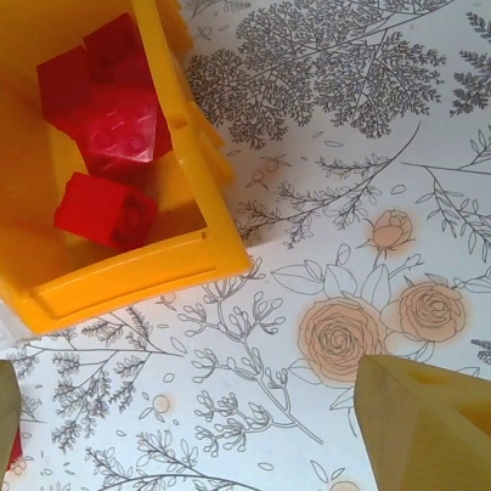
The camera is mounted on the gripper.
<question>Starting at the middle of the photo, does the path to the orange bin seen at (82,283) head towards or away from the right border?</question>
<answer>away from</answer>
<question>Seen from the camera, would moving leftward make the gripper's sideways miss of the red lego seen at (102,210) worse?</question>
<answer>no</answer>
